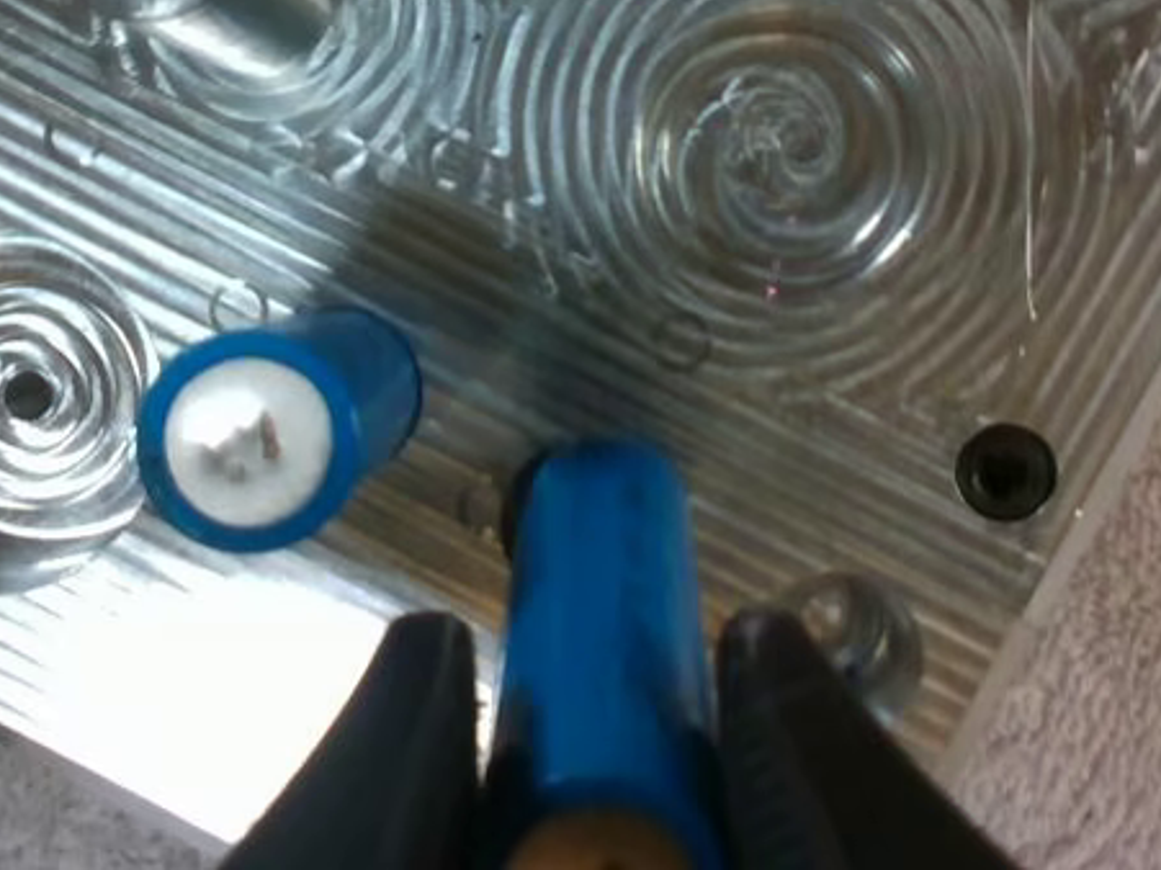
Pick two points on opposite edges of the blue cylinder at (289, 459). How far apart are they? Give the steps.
Real span: about 1.7 cm
Edge pixels: (257, 331), (308, 536)
Apparent span = sqrt((308 - 257)^2 + (536 - 331)^2) = 211 px
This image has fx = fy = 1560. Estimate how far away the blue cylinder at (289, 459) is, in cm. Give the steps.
Depth = focal length * real span / apparent span = 1560 * 1.7 / 211 = 12.6 cm
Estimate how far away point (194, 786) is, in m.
0.174
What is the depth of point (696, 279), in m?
0.170
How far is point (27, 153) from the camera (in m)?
0.172
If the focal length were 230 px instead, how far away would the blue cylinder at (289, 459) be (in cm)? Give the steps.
Depth = focal length * real span / apparent span = 230 * 1.7 / 211 = 1.9 cm
